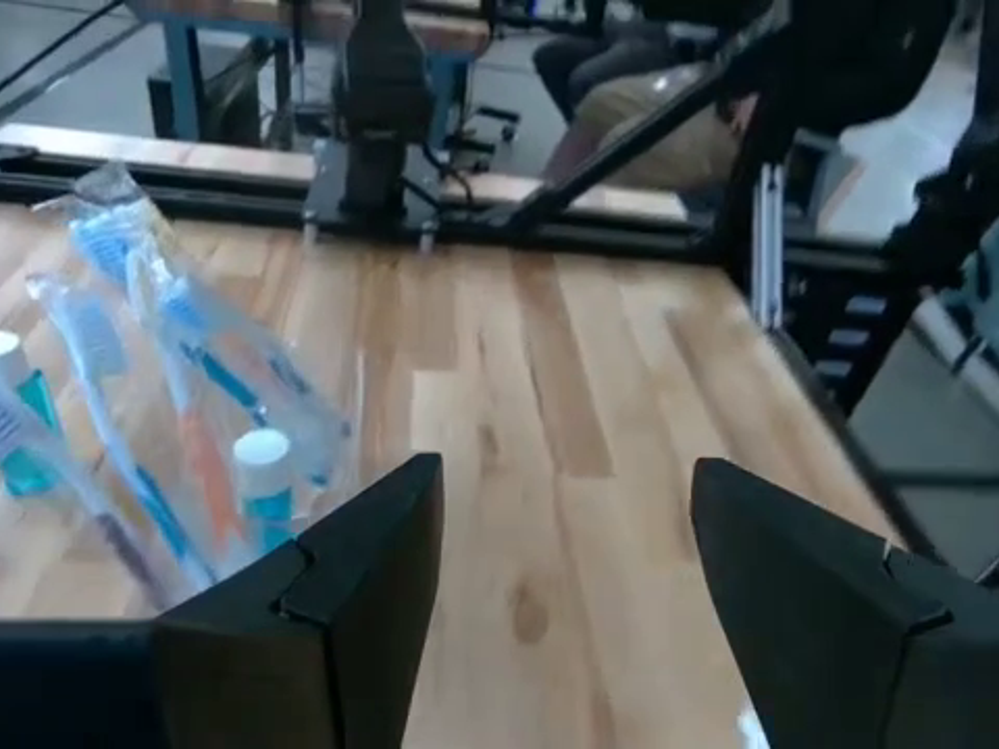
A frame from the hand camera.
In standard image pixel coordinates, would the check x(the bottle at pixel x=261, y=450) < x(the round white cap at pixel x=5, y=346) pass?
No.
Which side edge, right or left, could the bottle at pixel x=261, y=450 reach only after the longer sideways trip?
Right.
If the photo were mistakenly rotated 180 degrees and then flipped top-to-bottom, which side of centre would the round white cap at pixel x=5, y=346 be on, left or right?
Right.
